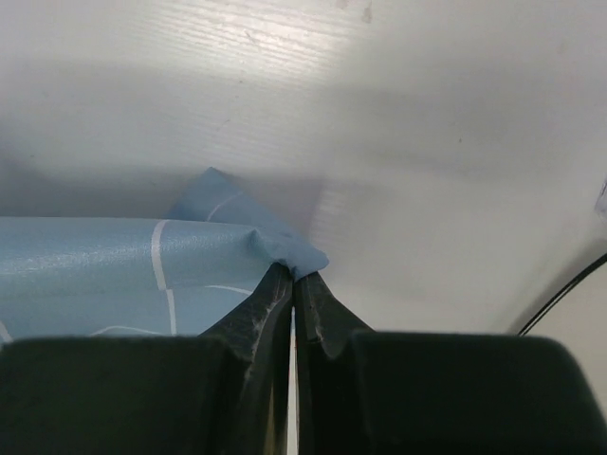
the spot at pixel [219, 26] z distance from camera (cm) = 22.4
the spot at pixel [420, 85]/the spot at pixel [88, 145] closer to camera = spot at pixel [420, 85]
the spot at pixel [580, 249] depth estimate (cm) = 25.3
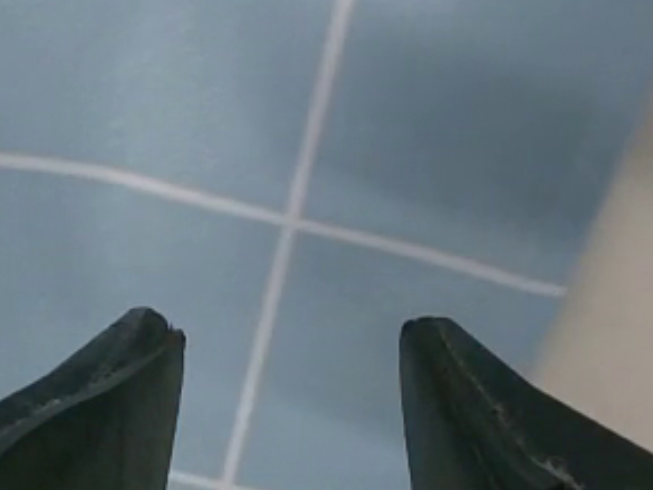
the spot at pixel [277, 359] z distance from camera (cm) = 25.4
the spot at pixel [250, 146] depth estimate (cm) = 22.7
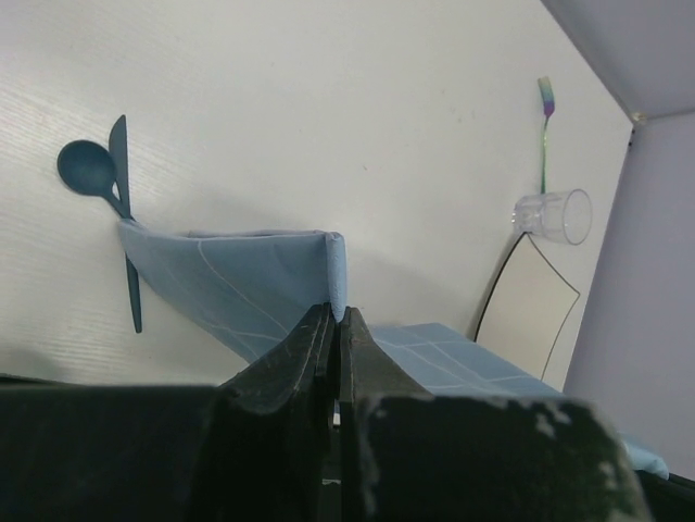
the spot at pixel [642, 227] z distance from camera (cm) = 86.6
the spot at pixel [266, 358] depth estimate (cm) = 9.4
